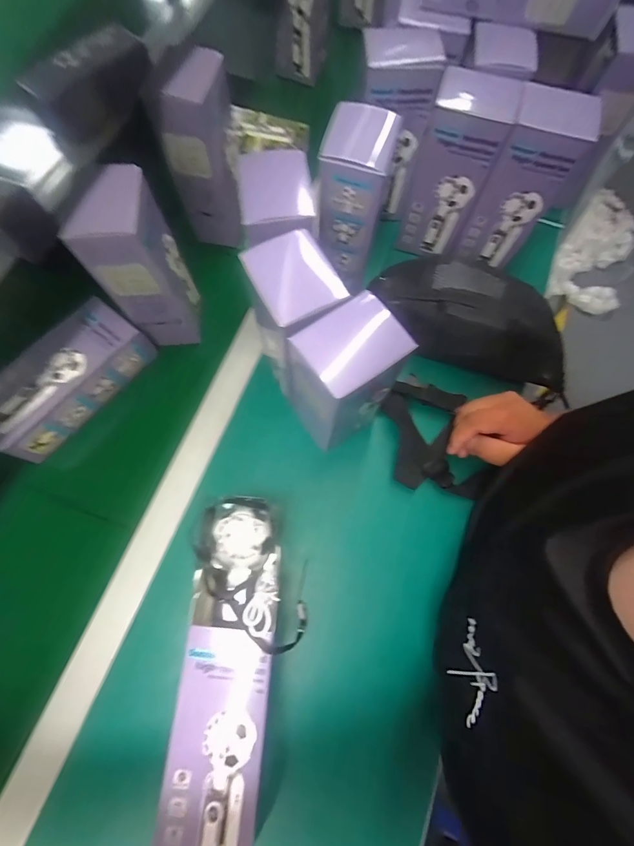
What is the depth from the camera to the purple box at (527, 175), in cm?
44.5
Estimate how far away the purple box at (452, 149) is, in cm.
45.8
